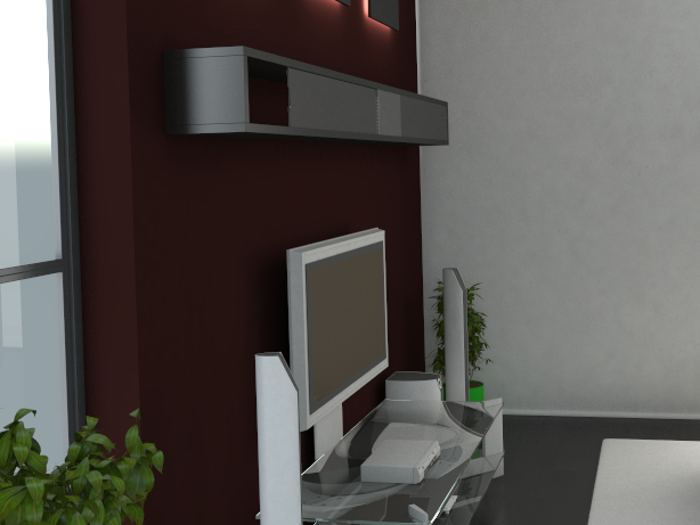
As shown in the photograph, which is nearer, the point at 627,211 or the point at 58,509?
the point at 58,509

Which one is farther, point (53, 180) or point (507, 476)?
point (507, 476)

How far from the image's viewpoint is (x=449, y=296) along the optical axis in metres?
6.57

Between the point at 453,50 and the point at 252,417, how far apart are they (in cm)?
381

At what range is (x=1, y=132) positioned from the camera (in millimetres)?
3119

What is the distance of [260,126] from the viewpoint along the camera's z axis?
3.68m

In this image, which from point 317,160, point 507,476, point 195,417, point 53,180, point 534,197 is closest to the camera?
point 53,180

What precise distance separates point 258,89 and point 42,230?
1.43 m

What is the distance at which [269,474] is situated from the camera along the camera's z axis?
3805mm

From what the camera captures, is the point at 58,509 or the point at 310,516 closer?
the point at 58,509

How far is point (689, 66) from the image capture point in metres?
6.83

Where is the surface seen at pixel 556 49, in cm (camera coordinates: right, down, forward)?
(148, -153, 708)

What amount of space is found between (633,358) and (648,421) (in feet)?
1.49

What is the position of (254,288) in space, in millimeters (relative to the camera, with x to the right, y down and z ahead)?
(-407, 110, 4441)

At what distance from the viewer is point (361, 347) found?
5.31 meters

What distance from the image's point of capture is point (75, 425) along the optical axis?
11.5ft

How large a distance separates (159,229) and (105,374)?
52 centimetres

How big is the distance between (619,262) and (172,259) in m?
4.25

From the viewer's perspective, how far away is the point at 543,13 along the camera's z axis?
7.08m

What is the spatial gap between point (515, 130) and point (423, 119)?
4.10 ft

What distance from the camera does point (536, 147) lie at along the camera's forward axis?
7.20 metres

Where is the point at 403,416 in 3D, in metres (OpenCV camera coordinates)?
(0.30, 0.87, 5.79)

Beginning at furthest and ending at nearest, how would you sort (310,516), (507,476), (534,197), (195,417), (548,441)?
(534,197)
(548,441)
(507,476)
(310,516)
(195,417)
